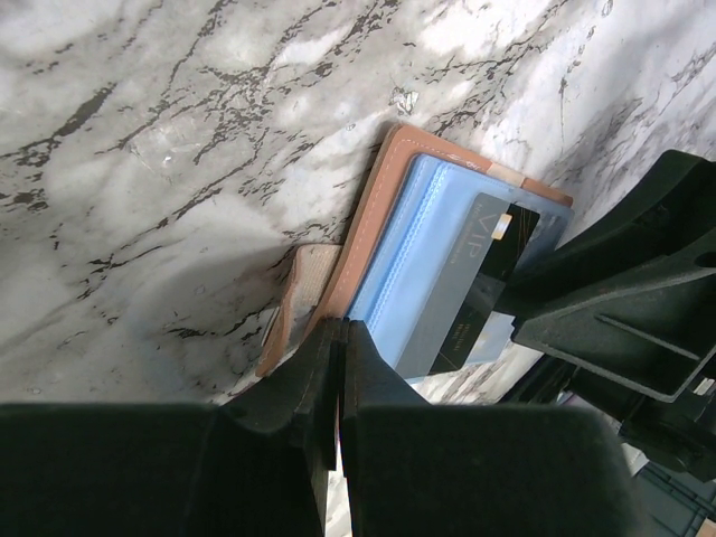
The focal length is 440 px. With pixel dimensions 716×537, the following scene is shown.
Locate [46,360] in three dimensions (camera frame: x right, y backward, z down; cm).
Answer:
(-6.9, -9.5, 1.9)

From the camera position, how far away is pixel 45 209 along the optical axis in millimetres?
81

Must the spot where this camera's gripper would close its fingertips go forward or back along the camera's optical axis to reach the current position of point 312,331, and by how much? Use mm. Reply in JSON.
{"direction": "back", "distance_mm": 22}

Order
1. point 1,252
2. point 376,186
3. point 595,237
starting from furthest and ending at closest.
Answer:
1. point 595,237
2. point 376,186
3. point 1,252

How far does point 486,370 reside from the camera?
0.298 metres

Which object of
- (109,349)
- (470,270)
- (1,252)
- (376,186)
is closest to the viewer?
(1,252)

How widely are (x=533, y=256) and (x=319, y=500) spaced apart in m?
0.178

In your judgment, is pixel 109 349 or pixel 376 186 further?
pixel 376 186

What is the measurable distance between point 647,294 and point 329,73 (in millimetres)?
160

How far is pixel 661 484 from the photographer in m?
2.102

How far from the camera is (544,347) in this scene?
0.189 metres

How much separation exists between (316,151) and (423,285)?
0.071 meters

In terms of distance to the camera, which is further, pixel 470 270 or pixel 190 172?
pixel 470 270

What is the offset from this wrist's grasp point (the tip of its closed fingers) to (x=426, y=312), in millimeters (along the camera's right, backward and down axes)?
(33, -27, -3)

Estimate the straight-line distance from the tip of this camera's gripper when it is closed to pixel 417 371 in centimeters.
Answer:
6.0

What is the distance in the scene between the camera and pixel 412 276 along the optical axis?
0.159m

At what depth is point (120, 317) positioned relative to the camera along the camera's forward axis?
10.2 centimetres

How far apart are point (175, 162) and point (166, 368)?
5.6 cm

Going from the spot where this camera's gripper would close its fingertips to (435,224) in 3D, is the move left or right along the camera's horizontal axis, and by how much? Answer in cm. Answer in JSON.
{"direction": "right", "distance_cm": 3.2}

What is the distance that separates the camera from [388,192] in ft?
0.445

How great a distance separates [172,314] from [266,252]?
2.9 cm

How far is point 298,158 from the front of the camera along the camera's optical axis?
0.114 meters

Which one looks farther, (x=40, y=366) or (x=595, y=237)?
(x=595, y=237)

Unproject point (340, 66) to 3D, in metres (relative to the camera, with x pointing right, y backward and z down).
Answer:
(-0.005, -0.110, -0.052)

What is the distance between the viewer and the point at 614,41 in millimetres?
202

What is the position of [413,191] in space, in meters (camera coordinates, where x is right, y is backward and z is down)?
(0.016, -0.137, -0.026)

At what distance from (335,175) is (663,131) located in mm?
310
